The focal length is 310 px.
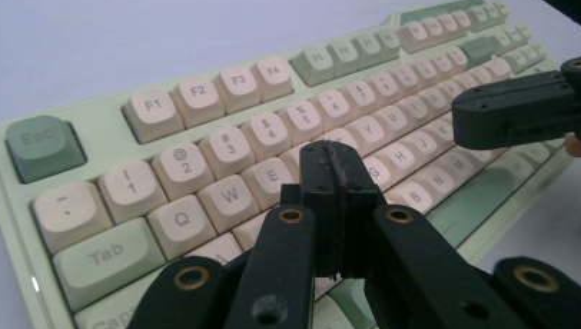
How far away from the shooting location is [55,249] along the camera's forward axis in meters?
0.093

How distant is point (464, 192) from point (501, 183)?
2.5cm

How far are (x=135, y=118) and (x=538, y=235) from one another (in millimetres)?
223

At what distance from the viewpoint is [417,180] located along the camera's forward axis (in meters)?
0.143

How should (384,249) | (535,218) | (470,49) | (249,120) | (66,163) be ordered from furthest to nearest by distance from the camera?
(470,49), (535,218), (249,120), (66,163), (384,249)

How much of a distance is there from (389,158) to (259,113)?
2.49 inches

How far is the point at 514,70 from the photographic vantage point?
8.83 inches

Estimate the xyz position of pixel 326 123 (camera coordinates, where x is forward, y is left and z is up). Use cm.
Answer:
(14.6, -1.7, 1.9)

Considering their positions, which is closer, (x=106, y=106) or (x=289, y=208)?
(x=289, y=208)

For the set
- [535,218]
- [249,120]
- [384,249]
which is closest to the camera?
[384,249]

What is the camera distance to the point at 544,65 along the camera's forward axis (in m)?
0.247

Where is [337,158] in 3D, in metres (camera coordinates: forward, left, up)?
(0.085, -0.013, 0.002)

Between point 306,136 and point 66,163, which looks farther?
point 306,136

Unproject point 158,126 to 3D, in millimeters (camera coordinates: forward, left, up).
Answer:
(119, 50, 14)

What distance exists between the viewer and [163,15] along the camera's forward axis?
8.15 inches

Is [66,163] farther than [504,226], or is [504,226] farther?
[504,226]

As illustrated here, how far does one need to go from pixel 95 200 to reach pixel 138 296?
33mm

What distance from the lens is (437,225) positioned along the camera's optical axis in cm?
13.2

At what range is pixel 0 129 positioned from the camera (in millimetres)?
108

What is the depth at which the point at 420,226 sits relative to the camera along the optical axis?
0.222 feet

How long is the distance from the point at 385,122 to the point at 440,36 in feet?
0.333

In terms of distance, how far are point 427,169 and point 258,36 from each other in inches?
5.75

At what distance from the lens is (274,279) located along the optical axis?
0.175ft
